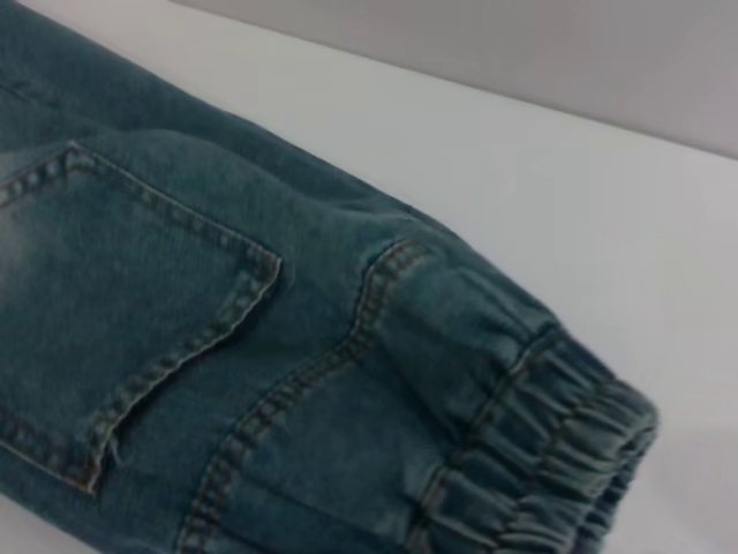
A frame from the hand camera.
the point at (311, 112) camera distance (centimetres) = 37.1
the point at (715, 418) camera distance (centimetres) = 27.4
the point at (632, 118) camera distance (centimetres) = 35.1
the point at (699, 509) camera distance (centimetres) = 25.7
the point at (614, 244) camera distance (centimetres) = 31.9
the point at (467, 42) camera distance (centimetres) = 34.7
